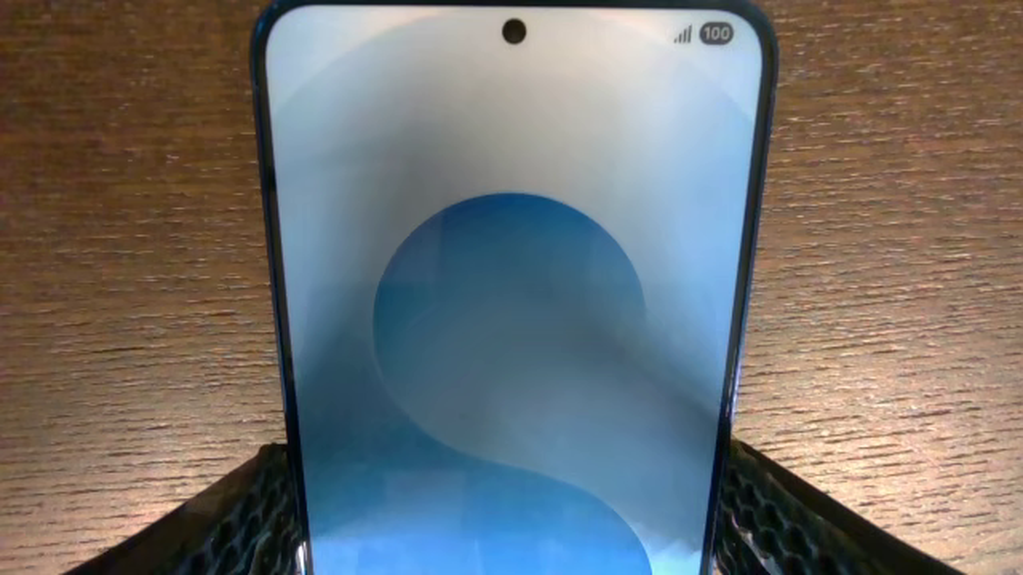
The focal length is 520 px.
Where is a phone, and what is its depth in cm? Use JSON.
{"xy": [513, 146], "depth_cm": 7.8}
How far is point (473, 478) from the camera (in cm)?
9.2
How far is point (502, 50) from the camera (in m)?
0.074
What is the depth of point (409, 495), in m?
0.093
